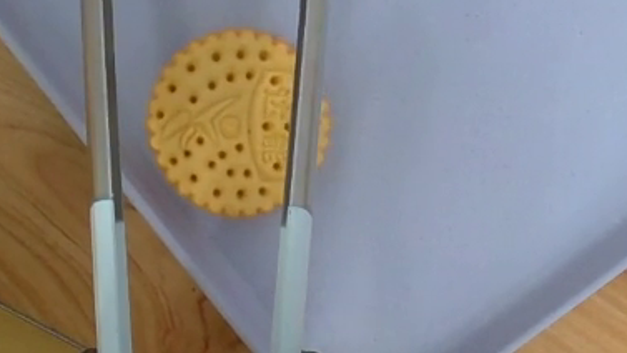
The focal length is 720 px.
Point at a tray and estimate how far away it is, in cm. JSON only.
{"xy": [602, 34], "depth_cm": 19.6}
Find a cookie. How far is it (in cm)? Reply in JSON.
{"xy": [220, 102], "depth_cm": 18.5}
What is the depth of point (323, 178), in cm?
19.9
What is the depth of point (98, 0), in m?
0.17
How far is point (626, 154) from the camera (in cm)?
20.2
